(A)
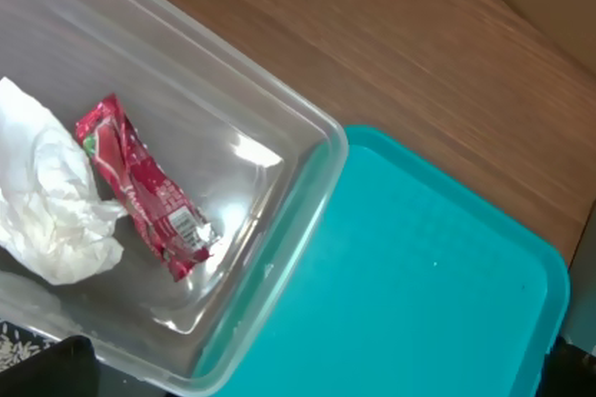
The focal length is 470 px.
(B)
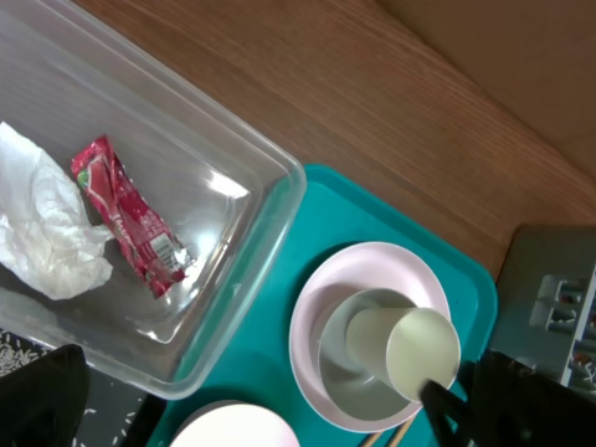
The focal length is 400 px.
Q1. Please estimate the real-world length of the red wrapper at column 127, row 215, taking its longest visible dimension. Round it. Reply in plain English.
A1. The span of the red wrapper at column 127, row 215 along its longest direction is 13 centimetres.

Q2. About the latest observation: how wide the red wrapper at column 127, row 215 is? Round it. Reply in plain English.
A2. The physical width of the red wrapper at column 127, row 215 comes out to 4 centimetres.

